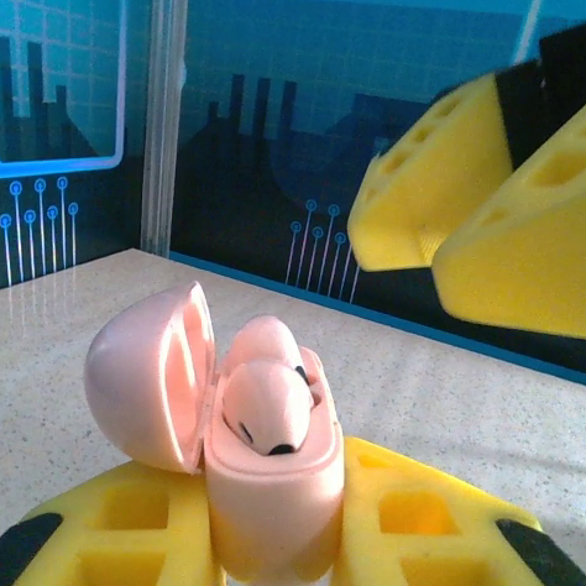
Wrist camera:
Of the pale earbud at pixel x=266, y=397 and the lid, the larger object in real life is the lid.
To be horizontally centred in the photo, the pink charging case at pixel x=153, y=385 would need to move right.
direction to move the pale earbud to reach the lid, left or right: left
